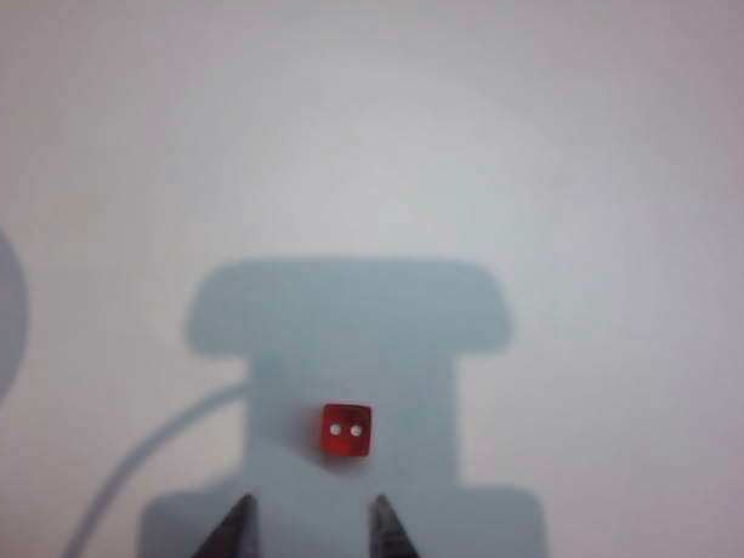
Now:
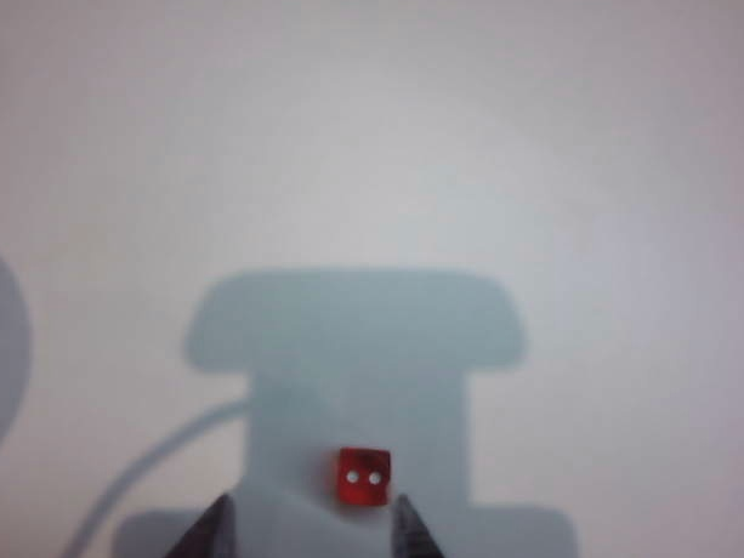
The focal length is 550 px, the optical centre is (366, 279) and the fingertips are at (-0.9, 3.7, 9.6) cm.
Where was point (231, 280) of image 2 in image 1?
[228, 268]
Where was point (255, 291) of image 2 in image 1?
[250, 277]
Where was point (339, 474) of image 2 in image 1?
[323, 428]
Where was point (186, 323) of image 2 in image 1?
[184, 309]
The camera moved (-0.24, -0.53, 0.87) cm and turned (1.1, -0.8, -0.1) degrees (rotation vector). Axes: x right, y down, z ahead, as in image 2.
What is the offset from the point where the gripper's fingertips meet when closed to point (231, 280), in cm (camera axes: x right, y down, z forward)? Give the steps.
Same point in image 1: (228, 268)
Lens distortion: small
With the camera's turn undone = (228, 268) rotated by (-1.1, 0.8, 0.1) degrees = (236, 278)
Parallax in x = 236 − 231 = 5 px, too small to triangulate
Depth by eye ≈ 14.8 cm
Right of the camera = (x − centre x) × depth / focal length = (231 − 366) × 14.8 / 550 = -3.6 cm
Down from the camera = (y − centre y) × depth / focal length = (280 − 279) × 14.8 / 550 = 0.0 cm
Offset = (right, down, depth) − fingertips = (-3.6, 0.0, 14.8) − (-0.9, 3.7, 9.6) = (-2.7, -3.7, 5.2) cm
If I closed now, would that point be between the fingertips? no
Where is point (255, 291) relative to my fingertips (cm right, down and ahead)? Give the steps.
Same point in image 1: (250, 277)
Lens distortion: small
With the camera's turn undone = (250, 277) rotated by (-1.1, 0.8, 0.1) degrees = (258, 287)
Parallax in y = 287 − 291 = -4 px, too small to triangulate
Depth by eye ≈ 14.7 cm
Right of the camera = (x − centre x) × depth / focal length = (255 − 366) × 14.7 / 550 = -3.0 cm
Down from the camera = (y − centre y) × depth / focal length = (291 − 279) × 14.7 / 550 = 0.3 cm
Offset = (right, down, depth) − fingertips = (-3.0, 0.3, 14.7) − (-0.9, 3.7, 9.6) = (-2.1, -3.4, 5.1) cm
If I closed now, would that point be between the fingertips? no
